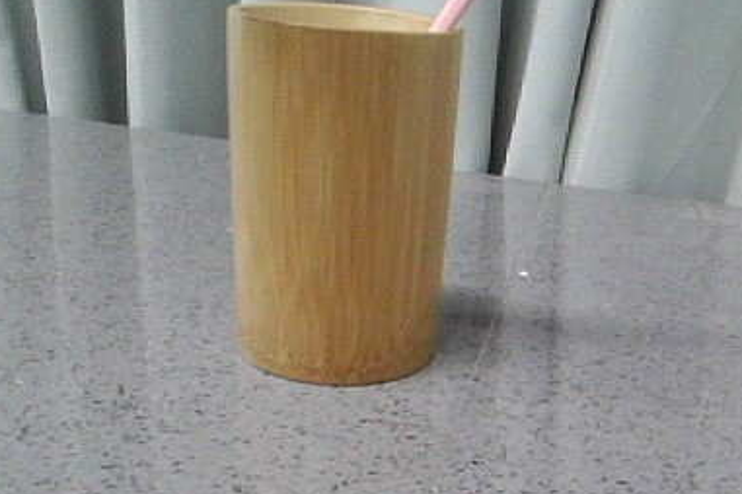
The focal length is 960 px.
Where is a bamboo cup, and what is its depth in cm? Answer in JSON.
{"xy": [343, 191], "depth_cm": 32.2}
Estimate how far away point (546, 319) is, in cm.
43.6
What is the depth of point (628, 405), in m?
0.362
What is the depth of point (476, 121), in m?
0.674
